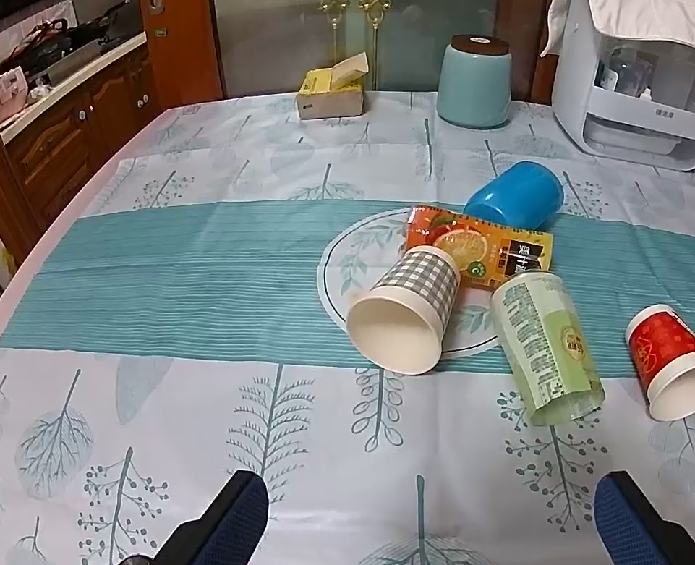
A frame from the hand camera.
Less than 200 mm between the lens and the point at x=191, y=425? No.
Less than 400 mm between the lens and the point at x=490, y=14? No.
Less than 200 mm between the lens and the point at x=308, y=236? No.
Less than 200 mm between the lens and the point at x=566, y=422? No.
